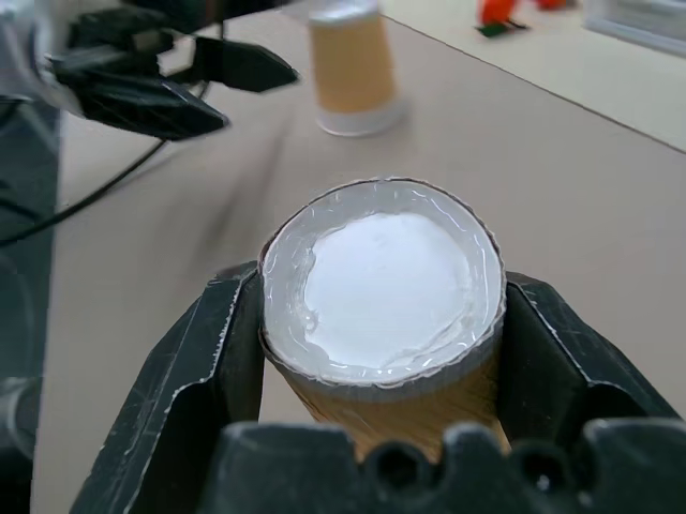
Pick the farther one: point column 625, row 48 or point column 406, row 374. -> point column 625, row 48
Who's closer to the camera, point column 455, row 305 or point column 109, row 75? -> point column 455, row 305
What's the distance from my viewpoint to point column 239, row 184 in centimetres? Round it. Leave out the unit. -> 32
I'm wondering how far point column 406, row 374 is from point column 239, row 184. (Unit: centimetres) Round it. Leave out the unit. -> 27
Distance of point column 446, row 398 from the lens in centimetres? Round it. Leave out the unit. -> 7
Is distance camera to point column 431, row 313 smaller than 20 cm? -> yes
